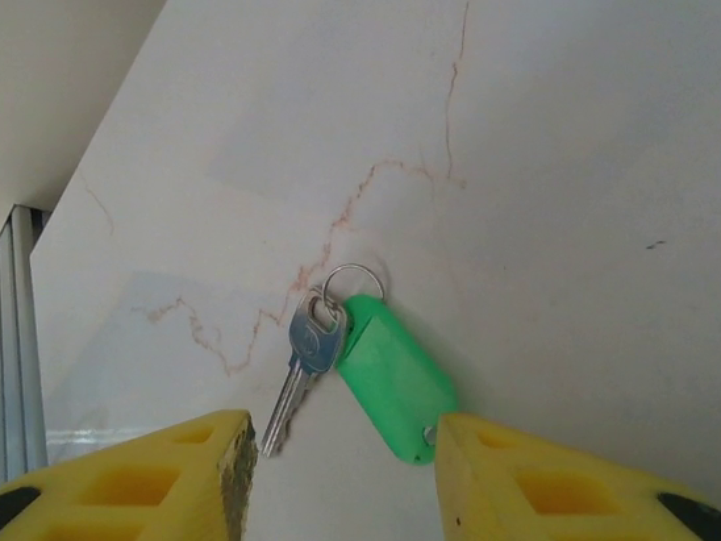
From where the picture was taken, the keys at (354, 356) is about 5.2 inches away.
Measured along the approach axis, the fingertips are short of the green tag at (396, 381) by 1.0 inches.
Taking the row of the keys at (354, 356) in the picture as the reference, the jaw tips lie below it.
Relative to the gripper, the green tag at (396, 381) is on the right.
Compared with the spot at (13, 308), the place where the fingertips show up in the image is lower.
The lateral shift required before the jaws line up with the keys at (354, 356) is 0.1 inches to the right.
